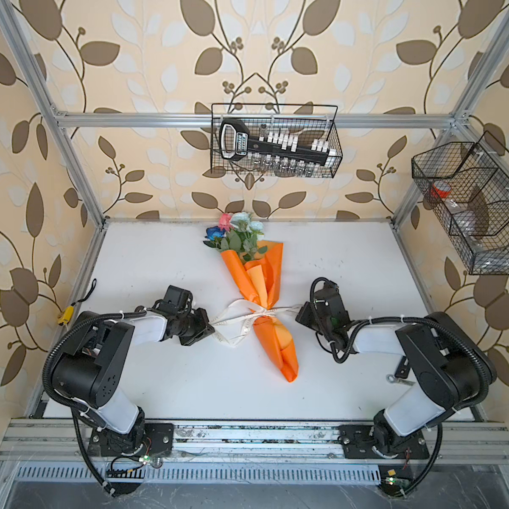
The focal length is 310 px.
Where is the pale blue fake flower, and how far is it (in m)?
(246, 231), 1.161 m
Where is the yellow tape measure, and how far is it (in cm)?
(67, 315), 98.2 cm
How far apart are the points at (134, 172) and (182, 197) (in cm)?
19.3
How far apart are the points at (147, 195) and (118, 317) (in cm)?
72.9
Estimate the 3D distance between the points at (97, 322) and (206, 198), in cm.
74.7
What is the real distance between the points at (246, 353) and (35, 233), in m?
0.697
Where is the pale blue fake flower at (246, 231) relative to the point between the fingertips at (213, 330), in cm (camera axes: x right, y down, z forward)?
11.2, -31.0, 22.3
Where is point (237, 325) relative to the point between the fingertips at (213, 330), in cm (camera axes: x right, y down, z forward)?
7.1, -1.7, -0.5
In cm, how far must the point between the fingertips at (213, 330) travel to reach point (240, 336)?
8.3
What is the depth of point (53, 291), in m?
0.973
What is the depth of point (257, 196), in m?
1.187
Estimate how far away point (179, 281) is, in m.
1.060
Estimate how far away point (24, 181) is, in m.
0.846
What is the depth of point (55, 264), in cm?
97.4
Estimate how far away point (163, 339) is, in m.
0.690
